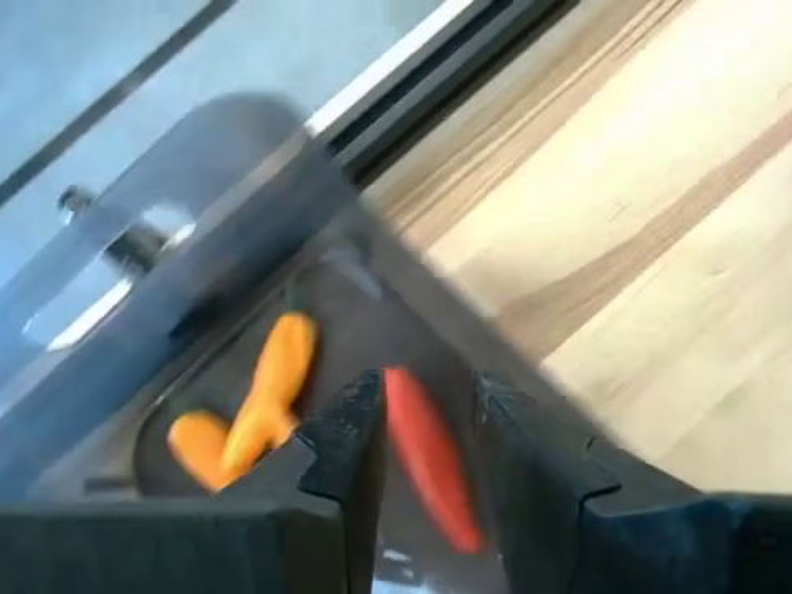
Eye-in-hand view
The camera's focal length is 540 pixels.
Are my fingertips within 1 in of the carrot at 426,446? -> no
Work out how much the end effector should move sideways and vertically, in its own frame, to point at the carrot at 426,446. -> 0.1 in to the right; 1.7 in down
